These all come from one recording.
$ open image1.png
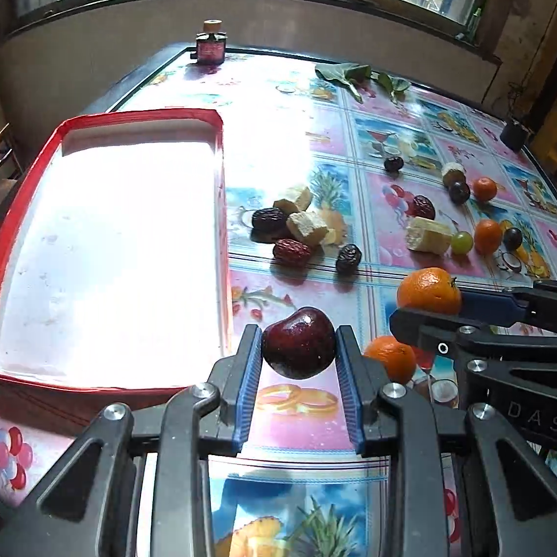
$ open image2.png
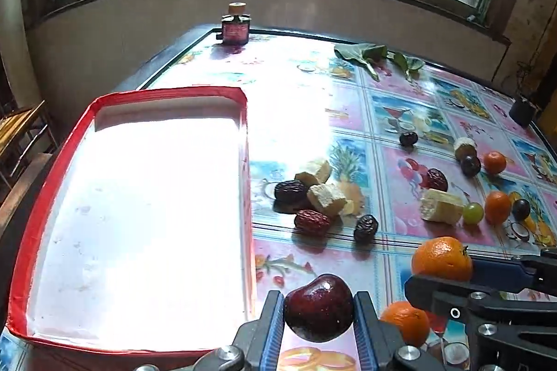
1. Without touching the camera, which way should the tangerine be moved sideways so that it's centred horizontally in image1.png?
left
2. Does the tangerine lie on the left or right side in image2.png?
right
